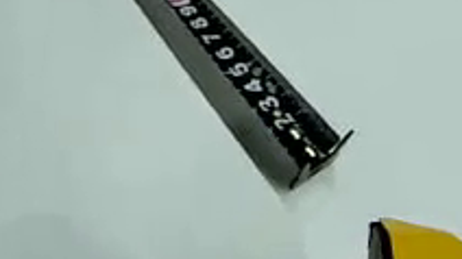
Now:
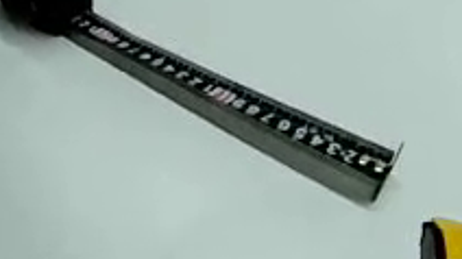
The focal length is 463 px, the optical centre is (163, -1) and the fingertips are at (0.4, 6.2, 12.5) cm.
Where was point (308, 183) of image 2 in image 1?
[229, 139]
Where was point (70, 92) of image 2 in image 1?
out of view
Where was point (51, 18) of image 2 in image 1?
out of view
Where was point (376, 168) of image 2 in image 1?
[308, 149]
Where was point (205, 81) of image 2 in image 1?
out of view
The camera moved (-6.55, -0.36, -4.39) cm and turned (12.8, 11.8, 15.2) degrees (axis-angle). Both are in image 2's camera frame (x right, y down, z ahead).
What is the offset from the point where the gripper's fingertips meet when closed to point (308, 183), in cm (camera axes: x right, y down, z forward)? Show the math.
Match in image 1: (229, 139)
Lens distortion: too large to triangulate
Depth ≈ 21.0 cm
Right of the camera ≈ 7.2 cm
Down from the camera ≈ 9.2 cm
Offset = (right, down, depth) − fingertips = (7.2, 9.2, 21.0) − (0.4, 6.2, 12.5) = (6.8, 3.0, 8.5) cm
Between the fingers? no
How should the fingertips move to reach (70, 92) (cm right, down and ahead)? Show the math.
Match in image 1: out of view, so can't triangulate
Depth ≈ 27.8 cm
Right of the camera ≈ -5.7 cm
Down from the camera ≈ 5.8 cm
Offset = (right, down, depth) − fingertips = (-5.7, 5.8, 27.8) − (0.4, 6.2, 12.5) = (-6.1, -0.4, 15.3) cm
Between the fingers? no
